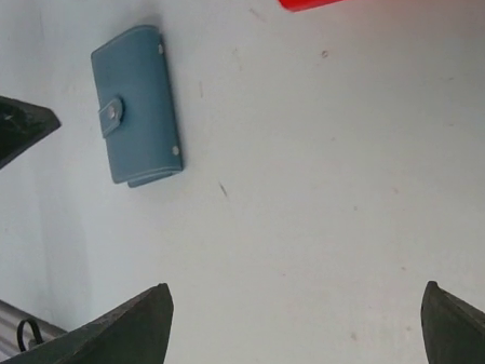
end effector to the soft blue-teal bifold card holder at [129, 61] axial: 23.4 cm.
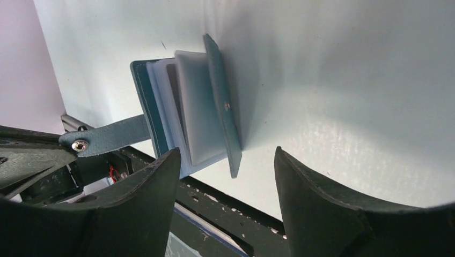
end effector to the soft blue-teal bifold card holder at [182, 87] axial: 5.9 cm.
